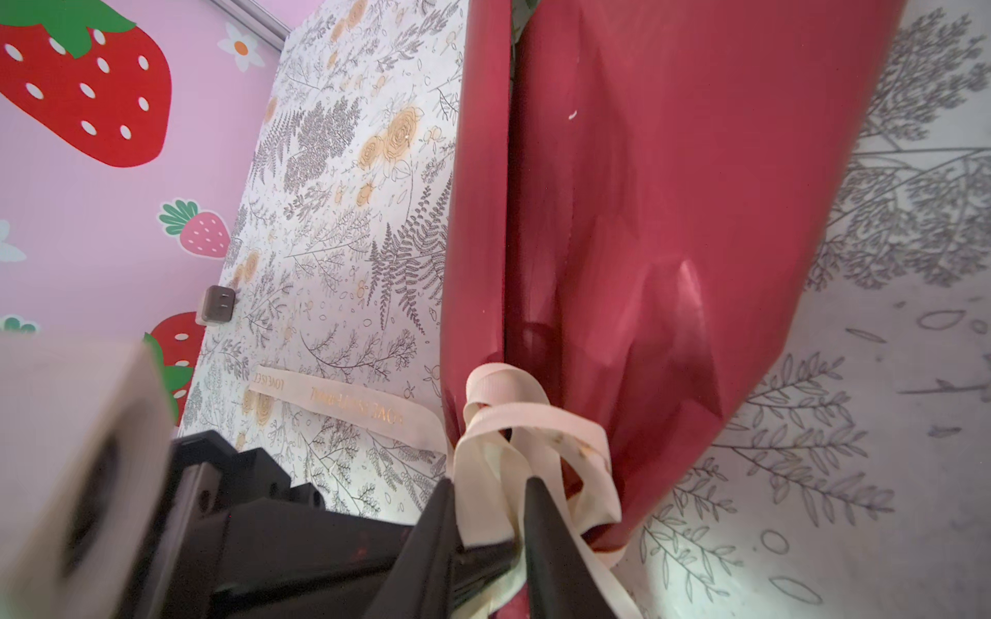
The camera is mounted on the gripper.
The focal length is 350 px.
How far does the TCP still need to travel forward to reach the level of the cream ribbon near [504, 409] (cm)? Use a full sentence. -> To be level with the cream ribbon near [504, 409], the gripper must still advance 0.9 cm.
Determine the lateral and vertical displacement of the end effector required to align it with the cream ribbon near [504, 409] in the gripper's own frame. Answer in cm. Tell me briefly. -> Move 0.5 cm to the right and 2.2 cm up.
